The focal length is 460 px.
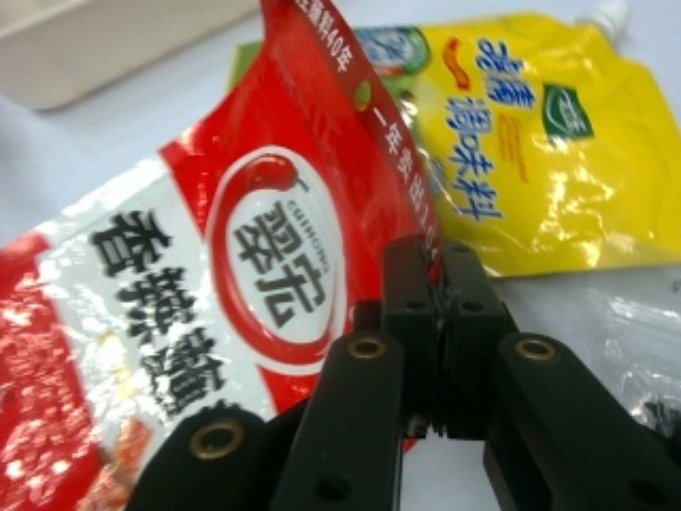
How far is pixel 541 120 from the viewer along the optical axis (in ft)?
0.649

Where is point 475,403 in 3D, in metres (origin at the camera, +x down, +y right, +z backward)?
(0.025, 0.023, -0.078)

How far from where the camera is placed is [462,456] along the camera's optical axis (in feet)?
0.526

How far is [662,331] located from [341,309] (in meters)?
0.123

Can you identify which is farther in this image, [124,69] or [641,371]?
[124,69]

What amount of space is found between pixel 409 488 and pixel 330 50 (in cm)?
14.3

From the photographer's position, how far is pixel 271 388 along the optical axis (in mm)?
163

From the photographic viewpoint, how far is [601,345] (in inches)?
6.61

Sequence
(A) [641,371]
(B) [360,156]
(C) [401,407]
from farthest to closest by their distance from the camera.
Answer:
(A) [641,371], (B) [360,156], (C) [401,407]

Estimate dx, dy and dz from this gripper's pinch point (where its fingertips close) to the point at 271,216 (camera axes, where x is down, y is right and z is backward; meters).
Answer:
(-0.021, -0.043, -0.064)

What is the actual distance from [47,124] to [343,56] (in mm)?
209

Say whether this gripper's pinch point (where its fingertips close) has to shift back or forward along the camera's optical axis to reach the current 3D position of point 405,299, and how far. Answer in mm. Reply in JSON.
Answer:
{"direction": "back", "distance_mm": 30}

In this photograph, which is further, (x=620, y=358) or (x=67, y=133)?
(x=67, y=133)

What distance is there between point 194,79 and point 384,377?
238 mm

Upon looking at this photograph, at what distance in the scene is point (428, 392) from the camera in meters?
0.080

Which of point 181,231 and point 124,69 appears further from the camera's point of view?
point 124,69

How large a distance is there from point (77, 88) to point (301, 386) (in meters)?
0.203

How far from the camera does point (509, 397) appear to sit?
0.064 m

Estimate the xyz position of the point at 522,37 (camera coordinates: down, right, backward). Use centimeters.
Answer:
(-10.8, 9.0, -22.1)

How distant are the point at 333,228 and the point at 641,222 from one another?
0.392ft

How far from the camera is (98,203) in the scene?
20.0 cm

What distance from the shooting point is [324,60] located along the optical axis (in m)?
0.132

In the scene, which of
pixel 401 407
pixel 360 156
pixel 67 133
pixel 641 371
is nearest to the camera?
pixel 401 407

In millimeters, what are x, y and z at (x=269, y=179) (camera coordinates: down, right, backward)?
(-28, -26, -177)

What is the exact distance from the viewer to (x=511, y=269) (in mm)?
172

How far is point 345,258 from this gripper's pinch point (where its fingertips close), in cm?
4.0

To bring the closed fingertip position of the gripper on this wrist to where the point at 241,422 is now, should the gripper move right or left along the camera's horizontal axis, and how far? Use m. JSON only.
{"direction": "left", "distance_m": 0.030}
